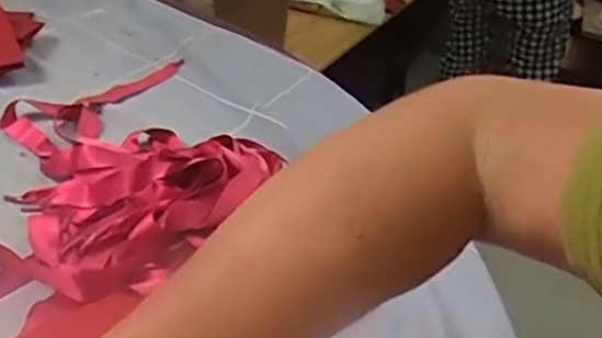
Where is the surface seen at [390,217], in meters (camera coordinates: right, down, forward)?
(0.038, 0.021, 0.283)

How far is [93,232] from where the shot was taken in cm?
45.2

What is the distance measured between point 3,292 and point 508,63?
201.9 centimetres

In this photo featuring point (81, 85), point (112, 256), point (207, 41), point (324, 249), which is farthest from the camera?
point (207, 41)

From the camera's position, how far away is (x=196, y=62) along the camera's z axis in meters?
0.774

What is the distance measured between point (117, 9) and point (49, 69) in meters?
0.201

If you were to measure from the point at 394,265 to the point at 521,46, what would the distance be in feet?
6.651

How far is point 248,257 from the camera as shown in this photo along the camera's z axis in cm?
26.4

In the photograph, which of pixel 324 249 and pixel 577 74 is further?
pixel 577 74

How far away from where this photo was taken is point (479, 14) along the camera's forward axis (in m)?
2.175

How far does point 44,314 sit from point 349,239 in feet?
0.731

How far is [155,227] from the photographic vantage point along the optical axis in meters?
0.426

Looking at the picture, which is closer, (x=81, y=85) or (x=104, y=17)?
(x=81, y=85)

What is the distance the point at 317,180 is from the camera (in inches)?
10.96

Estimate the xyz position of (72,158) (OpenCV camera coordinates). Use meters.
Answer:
(-0.179, -0.008, 0.507)

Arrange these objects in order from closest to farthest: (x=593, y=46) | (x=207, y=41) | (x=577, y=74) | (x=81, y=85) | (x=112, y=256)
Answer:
(x=112, y=256) → (x=81, y=85) → (x=207, y=41) → (x=593, y=46) → (x=577, y=74)

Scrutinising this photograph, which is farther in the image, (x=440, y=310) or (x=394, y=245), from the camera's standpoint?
(x=440, y=310)

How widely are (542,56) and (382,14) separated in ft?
1.853

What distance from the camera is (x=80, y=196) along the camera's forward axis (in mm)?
489

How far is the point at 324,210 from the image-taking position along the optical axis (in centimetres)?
27.6

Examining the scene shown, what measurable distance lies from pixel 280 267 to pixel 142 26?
2.134 ft

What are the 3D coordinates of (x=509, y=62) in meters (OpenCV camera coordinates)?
(0.679, -0.350, 2.179)

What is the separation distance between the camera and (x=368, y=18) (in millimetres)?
2057
